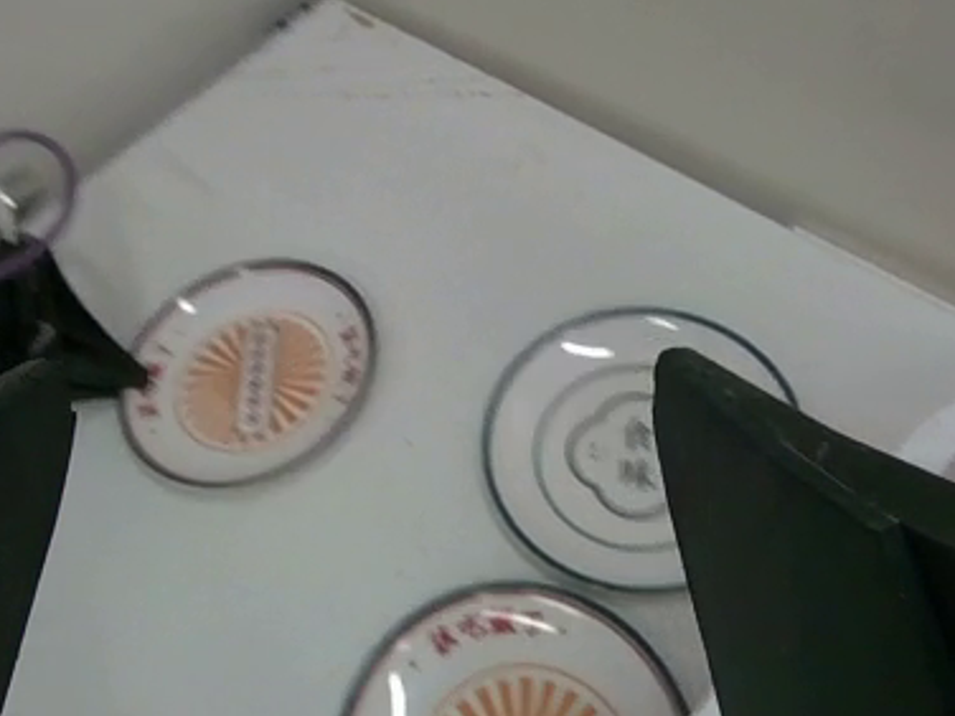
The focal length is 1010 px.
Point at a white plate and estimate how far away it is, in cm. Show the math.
Pixel: (575, 473)
Endpoints: (544, 556), (694, 315)
Size in pixels = sqrt((694 - 544)**2 + (556 - 315)**2) = 284 px
True size ~ 17.4 cm
Distance from the camera = focal length * true size / size in pixels = 1010 * 17.4 / 284 = 61.9 cm
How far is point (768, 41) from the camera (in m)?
0.574
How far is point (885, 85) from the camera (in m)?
0.532
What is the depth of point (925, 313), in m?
0.592
